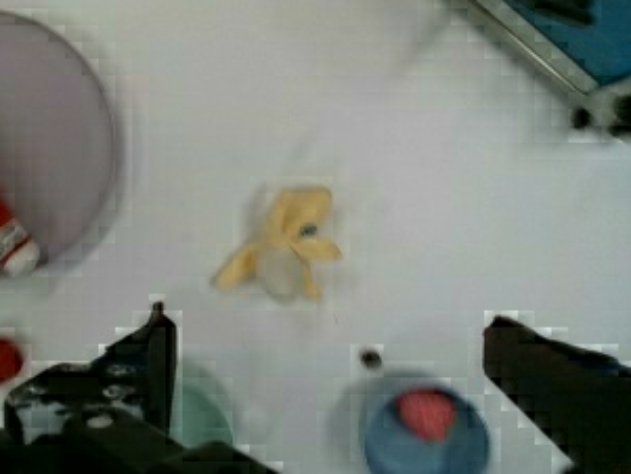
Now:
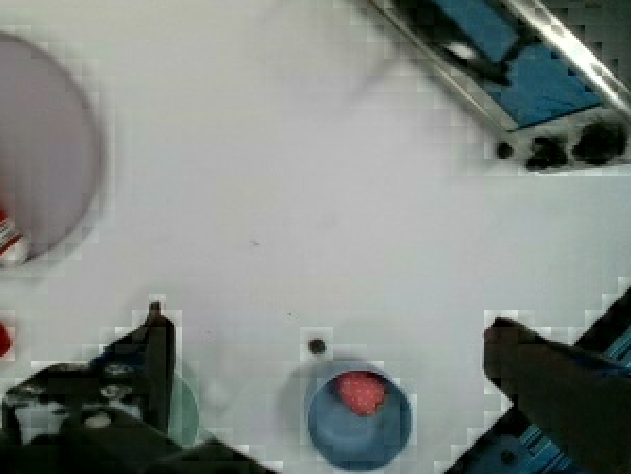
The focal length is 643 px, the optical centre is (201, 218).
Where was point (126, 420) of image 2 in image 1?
on the gripper
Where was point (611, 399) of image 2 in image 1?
on the gripper
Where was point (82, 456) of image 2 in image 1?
on the gripper
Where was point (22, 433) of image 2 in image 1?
on the gripper
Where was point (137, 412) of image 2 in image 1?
on the gripper
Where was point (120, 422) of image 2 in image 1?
on the gripper
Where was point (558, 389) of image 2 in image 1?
on the gripper
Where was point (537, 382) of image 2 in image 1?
on the gripper
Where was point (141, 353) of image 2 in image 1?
on the gripper
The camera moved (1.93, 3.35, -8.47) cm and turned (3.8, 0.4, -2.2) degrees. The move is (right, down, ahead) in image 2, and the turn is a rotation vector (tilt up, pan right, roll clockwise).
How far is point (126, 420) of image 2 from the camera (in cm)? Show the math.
In image 1: it moves with the camera, so can't triangulate
Estimated depth ≈ 10.2 cm
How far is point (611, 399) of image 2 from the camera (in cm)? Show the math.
In image 1: it moves with the camera, so can't triangulate
Estimated depth ≈ 11.8 cm
